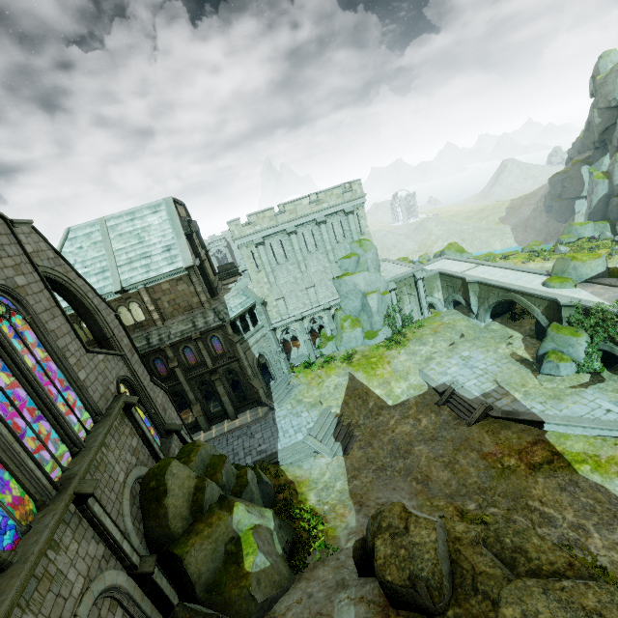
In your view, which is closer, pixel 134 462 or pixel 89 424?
pixel 89 424

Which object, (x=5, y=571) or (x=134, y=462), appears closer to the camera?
(x=5, y=571)

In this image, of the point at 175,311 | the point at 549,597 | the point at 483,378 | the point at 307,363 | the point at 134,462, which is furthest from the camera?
the point at 307,363

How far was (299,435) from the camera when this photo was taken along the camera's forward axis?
25031 millimetres

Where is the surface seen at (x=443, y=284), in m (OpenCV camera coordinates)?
(15.65, -2.86, 35.91)

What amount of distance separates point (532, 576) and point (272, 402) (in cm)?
2328

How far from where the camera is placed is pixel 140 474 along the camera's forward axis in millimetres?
14984

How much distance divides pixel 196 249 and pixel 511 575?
30019 millimetres

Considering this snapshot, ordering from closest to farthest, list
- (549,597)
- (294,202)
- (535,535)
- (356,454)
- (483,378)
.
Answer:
(549,597) → (535,535) → (356,454) → (483,378) → (294,202)

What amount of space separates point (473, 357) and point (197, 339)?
24.5m

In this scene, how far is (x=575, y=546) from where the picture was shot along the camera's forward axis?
14688 mm

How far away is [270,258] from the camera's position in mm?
30766

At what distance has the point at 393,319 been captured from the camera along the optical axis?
3356 centimetres

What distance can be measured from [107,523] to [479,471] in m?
19.8

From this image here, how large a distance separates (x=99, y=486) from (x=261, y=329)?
66.1 feet

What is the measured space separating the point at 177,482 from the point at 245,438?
12131mm

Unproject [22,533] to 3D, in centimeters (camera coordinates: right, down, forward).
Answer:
(-833, 653, 899)

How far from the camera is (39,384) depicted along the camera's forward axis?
1133 centimetres

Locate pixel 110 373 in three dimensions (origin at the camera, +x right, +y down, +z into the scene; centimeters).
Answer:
(-1065, 345, 1658)

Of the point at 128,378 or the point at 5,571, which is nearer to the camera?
the point at 5,571

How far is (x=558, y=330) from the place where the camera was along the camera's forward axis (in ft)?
74.9

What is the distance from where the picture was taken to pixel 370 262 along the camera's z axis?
32125mm

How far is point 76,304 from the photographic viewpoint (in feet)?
54.5
